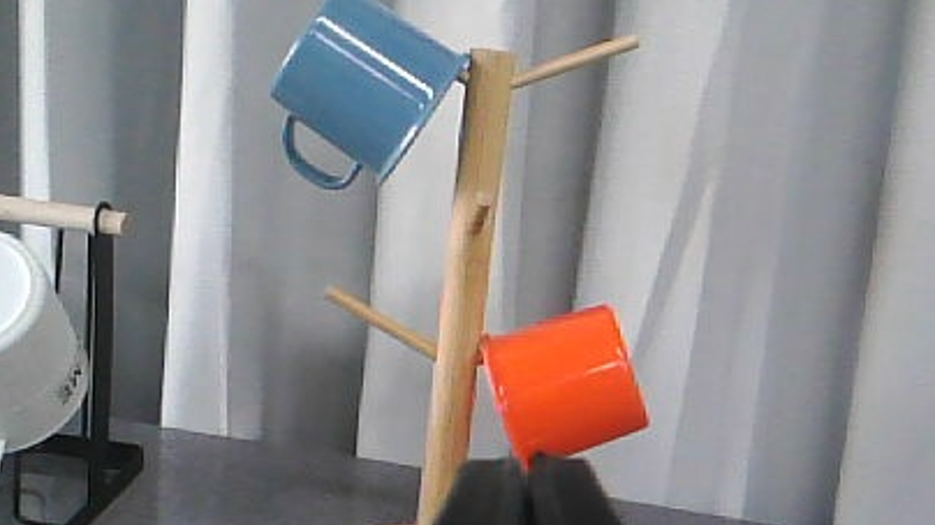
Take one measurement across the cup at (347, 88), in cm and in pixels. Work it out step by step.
Actual size ≈ 6.6 cm
Endpoints: (290, 48), (413, 135)
Size in the image = √((413 - 290)² + (135 - 48)²) = 151 px
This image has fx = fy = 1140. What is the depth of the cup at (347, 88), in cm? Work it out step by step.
Depth = focal length × actual size / size in the image = 1140 × 6.6 / 151 = 49.8 cm
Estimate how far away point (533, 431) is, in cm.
54.2
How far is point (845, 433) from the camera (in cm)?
73.6
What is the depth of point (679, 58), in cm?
66.0
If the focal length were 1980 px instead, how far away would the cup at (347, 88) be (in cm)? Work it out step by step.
Depth = focal length × actual size / size in the image = 1980 × 6.6 / 151 = 86.5 cm
